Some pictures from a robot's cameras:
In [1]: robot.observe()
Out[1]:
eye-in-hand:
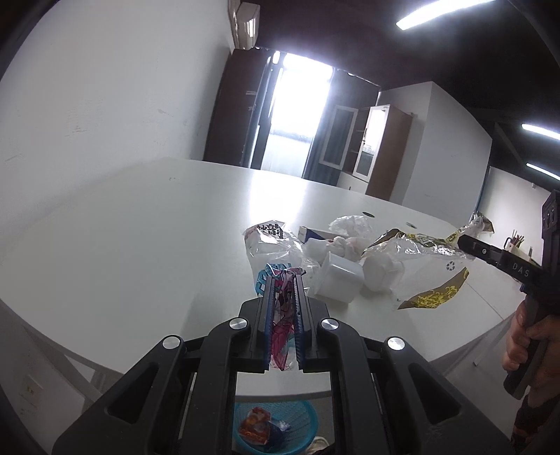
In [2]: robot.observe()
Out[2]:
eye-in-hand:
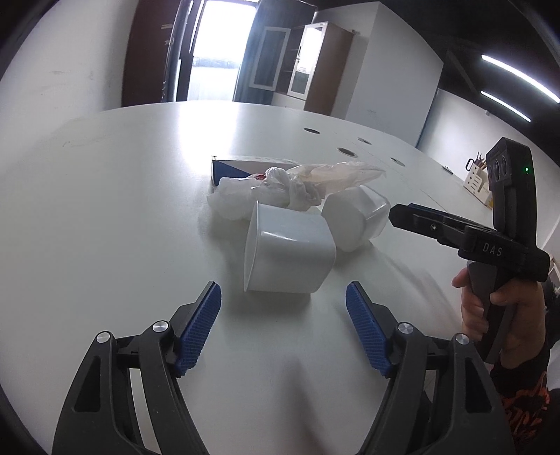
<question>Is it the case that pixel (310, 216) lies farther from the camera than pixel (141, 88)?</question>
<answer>No.</answer>
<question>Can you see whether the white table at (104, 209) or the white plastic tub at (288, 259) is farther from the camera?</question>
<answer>white table</answer>
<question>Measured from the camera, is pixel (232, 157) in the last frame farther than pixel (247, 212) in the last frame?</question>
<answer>Yes.</answer>
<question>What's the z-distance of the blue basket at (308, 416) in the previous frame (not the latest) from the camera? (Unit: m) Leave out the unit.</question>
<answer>0.50</answer>
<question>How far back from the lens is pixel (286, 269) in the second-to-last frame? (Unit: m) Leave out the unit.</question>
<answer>0.14</answer>
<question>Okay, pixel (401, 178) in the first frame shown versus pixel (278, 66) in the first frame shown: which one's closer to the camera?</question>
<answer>pixel (401, 178) in the first frame shown</answer>
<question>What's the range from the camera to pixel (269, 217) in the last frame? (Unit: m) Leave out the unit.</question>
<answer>0.15</answer>
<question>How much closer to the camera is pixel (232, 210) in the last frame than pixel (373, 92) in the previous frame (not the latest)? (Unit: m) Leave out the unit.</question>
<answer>2.59</answer>
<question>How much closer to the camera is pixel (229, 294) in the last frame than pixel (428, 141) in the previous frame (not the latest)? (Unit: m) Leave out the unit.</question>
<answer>1.83</answer>
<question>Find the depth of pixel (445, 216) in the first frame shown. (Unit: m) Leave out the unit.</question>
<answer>2.41</answer>
